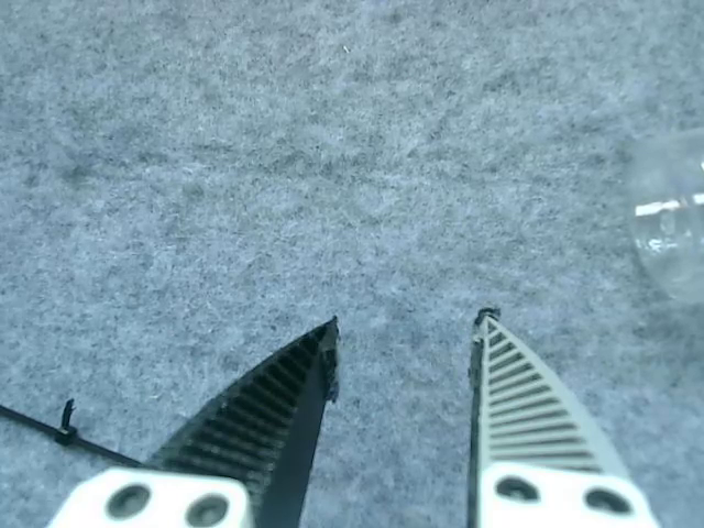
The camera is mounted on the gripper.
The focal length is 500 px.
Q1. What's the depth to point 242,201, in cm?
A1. 16.4 centimetres

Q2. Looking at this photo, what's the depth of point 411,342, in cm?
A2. 14.8 centimetres

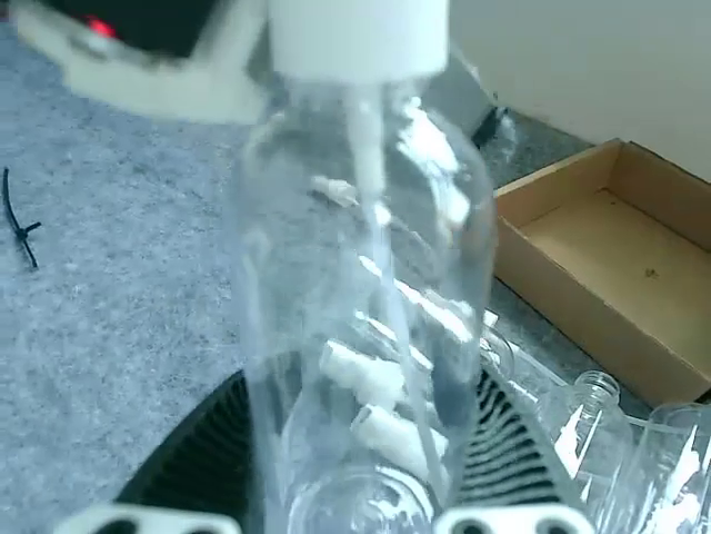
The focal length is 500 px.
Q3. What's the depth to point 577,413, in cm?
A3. 25.3 centimetres

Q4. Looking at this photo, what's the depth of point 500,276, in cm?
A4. 31.4 centimetres

